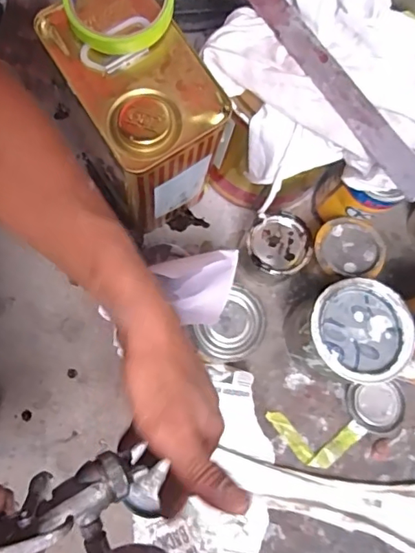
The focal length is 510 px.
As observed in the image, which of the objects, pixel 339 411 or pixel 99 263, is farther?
pixel 339 411

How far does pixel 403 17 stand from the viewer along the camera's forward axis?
443 mm

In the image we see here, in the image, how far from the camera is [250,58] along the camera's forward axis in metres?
0.457

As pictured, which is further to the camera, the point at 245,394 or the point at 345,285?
the point at 245,394

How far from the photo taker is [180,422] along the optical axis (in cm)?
30.6

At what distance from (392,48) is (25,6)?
0.544m

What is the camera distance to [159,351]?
31.1 centimetres

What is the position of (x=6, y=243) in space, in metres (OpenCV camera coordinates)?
(-0.257, -0.043, 0.621)

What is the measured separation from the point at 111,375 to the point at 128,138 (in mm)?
314

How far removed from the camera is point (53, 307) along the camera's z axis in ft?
2.009

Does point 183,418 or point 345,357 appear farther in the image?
point 345,357

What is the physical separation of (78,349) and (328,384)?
0.963 feet

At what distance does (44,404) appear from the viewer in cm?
58.8

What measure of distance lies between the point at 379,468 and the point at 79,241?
463mm

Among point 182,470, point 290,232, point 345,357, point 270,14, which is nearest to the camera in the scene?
point 182,470

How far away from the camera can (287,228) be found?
0.600 metres

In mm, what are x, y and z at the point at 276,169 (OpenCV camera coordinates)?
(60, -99, 469)

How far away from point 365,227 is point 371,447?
0.247 meters

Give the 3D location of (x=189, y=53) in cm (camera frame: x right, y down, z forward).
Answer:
(-1.7, -18.7, 41.1)

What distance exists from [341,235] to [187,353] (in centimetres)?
33.1

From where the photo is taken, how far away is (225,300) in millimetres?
498

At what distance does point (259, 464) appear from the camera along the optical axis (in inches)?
23.73

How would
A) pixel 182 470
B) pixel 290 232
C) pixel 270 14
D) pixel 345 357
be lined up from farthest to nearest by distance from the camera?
1. pixel 290 232
2. pixel 345 357
3. pixel 270 14
4. pixel 182 470
